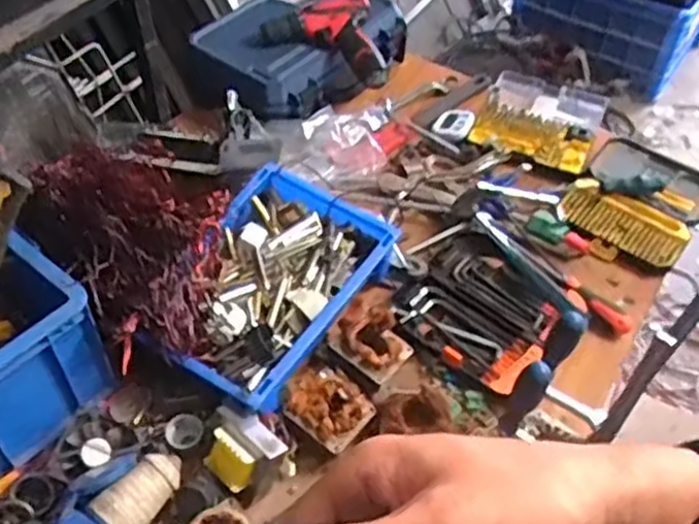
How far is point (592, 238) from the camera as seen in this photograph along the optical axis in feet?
3.57

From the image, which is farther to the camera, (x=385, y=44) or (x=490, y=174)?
(x=385, y=44)

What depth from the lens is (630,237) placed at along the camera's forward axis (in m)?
1.12

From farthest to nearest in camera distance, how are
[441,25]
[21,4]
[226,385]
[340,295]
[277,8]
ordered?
[441,25]
[277,8]
[21,4]
[340,295]
[226,385]

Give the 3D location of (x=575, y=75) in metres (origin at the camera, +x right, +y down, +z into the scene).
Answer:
(0.804, -0.661, 2.654)

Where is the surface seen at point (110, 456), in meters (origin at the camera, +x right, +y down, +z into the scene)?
(-0.261, 0.213, 0.817)

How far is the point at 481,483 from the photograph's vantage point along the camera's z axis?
24.5 cm

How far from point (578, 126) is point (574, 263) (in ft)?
0.91

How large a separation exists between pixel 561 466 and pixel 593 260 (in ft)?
2.86

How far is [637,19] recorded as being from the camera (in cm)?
258.2

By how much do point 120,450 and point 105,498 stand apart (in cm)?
8.2

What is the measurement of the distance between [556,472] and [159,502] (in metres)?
0.61

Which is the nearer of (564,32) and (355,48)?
(355,48)

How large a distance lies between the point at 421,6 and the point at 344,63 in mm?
1603

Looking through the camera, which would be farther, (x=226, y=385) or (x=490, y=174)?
(x=490, y=174)

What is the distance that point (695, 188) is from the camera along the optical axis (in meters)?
1.18

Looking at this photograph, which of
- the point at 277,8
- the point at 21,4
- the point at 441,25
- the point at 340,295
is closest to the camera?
the point at 340,295

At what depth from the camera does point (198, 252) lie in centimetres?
92.7

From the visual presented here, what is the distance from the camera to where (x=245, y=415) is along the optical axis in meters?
0.84

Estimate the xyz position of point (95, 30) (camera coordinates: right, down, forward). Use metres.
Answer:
(-0.735, -0.670, 2.161)

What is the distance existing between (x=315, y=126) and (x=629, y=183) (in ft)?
1.60

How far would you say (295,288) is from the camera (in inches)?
36.31

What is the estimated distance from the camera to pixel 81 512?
28.98 inches
